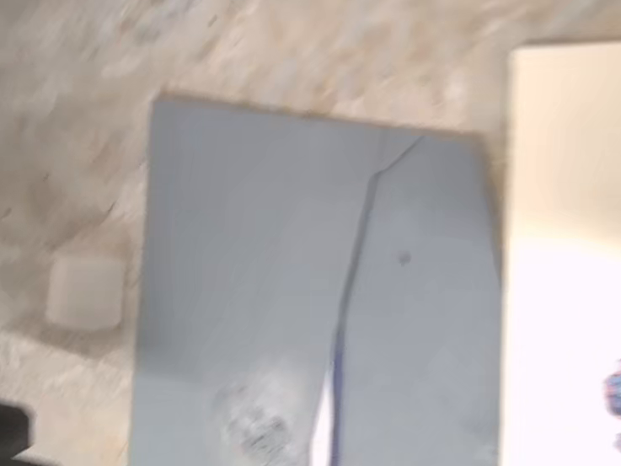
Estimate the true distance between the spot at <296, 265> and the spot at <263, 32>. 8.0 centimetres
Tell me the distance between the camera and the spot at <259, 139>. 22.3 centimetres
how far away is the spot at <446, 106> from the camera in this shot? 19.0 centimetres
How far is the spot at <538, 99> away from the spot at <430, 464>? 12.2 centimetres
